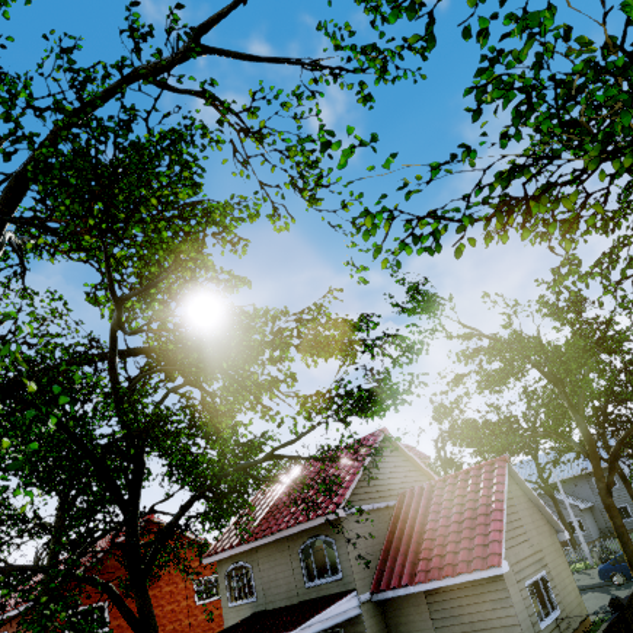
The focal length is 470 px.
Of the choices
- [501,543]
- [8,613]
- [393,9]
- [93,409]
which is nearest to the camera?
[393,9]

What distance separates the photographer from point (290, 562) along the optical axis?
17891 millimetres

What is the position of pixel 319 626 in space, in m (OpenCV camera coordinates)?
(0.12, 9.76, 13.82)

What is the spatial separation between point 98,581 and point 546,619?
529 inches

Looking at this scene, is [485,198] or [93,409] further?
[93,409]

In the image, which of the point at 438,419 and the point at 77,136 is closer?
the point at 77,136

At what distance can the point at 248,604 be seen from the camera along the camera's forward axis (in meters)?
19.0

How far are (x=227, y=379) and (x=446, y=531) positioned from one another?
11132mm

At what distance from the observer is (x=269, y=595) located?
1829 centimetres

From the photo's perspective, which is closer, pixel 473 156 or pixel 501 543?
pixel 473 156

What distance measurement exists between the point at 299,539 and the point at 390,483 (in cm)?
460

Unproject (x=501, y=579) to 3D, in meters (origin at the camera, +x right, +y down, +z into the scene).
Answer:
(5.72, 8.15, 13.15)

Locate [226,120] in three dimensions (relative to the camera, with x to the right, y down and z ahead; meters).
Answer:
(-1.50, -3.36, 8.69)

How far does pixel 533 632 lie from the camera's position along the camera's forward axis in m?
12.8

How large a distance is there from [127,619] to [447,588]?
9554 mm

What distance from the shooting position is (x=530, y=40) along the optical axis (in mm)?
2914

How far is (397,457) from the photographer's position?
21007 mm

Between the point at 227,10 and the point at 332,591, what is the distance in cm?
1865

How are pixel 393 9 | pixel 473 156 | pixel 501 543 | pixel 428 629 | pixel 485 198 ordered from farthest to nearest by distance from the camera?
pixel 428 629
pixel 501 543
pixel 473 156
pixel 485 198
pixel 393 9

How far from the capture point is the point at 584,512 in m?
39.2

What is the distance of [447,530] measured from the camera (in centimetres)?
1564

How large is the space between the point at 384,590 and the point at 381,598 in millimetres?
548

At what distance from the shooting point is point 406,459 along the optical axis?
21.4 metres
